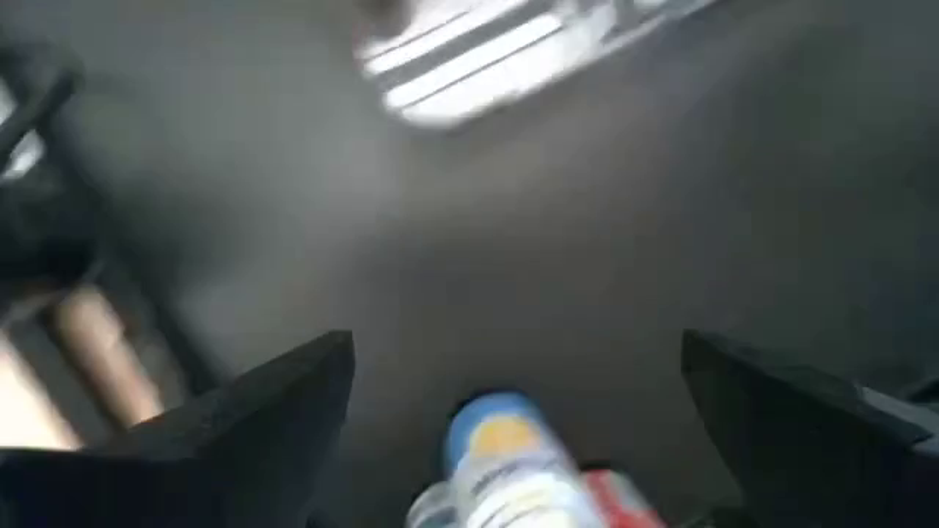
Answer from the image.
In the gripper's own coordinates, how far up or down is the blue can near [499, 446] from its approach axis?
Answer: Down 4.1 in.
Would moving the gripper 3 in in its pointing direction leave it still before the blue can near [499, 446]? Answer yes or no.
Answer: Yes.
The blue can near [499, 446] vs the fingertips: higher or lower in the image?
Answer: Lower.
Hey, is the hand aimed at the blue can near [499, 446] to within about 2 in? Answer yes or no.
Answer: No.
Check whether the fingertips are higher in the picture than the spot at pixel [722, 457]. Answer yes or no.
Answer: Yes.
